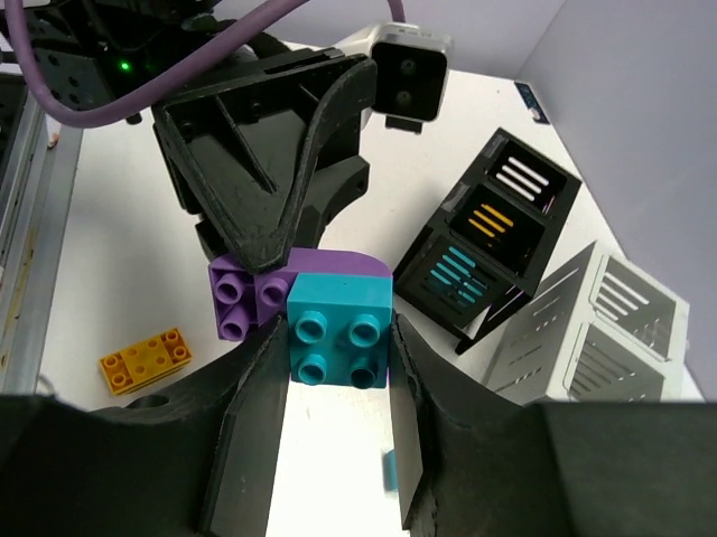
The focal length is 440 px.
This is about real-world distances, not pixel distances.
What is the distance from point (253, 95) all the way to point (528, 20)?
0.759 m

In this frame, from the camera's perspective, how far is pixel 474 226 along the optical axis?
45.5 cm

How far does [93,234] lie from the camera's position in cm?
41.3

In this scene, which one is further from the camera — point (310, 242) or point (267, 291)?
point (310, 242)

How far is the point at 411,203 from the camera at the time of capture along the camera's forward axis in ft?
1.836

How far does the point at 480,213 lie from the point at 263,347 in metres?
0.370

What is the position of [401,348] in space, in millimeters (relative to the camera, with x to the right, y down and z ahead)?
(11, 19, 112)

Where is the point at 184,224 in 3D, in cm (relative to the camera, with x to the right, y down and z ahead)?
(-17.9, -5.2, 44.8)

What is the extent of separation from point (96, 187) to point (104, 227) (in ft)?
0.170

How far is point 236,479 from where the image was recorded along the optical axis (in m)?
0.083

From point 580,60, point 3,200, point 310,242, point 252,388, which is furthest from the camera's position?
point 580,60

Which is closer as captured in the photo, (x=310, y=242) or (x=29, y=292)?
(x=310, y=242)

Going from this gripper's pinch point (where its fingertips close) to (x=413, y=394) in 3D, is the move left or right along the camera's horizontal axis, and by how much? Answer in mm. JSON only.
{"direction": "right", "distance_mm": 17}

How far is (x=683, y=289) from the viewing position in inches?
21.95

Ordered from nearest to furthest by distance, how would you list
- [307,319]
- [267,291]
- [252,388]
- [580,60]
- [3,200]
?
[252,388]
[307,319]
[267,291]
[3,200]
[580,60]

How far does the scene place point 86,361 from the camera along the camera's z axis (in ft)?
1.164

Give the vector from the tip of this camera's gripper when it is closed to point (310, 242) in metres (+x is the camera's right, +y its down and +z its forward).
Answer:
(-0.016, -0.032, 0.054)

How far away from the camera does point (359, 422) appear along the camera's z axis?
0.395 meters

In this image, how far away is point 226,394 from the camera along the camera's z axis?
81 mm

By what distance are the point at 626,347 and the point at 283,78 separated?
1.108ft

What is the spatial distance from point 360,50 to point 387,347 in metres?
0.150

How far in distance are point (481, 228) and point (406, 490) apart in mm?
387

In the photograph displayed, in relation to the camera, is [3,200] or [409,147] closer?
[3,200]

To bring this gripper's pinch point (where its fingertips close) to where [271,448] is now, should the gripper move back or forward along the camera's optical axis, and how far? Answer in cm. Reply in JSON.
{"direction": "back", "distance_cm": 3.4}

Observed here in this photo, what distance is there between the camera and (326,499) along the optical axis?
354 mm

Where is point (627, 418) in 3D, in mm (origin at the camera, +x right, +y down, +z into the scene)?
(21, 11, 33)

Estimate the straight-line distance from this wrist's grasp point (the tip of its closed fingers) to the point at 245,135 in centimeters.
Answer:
8.5
